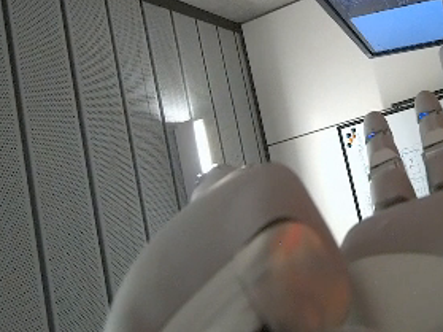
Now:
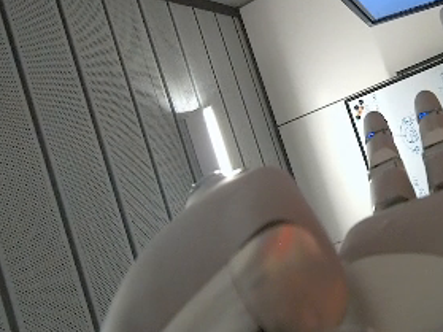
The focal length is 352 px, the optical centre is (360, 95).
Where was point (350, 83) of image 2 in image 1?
[344, 110]
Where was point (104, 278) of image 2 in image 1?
[68, 289]
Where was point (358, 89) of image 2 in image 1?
[351, 117]
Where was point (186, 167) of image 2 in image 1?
[169, 179]
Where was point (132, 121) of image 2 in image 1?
[120, 126]
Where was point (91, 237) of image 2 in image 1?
[61, 244]
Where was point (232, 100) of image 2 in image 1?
[224, 116]
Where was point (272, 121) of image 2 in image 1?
[262, 140]
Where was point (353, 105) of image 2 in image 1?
[345, 132]
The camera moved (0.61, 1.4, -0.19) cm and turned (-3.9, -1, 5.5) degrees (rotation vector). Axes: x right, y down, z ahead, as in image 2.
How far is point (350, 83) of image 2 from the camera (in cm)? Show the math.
Same point in image 1: (344, 110)
Lens distortion: small
With the camera's turn undone = (344, 110) rotated by (3.9, 1, -5.5) degrees = (351, 87)
Shift in y = 87 − 83 = 4 px, too small to triangulate
Estimated depth ≈ 243.2 cm
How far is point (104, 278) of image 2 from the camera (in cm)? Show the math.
Same point in image 1: (68, 289)
Lens distortion: small, but non-square pixels can throw off triangulation
Estimated depth ≈ 122.6 cm
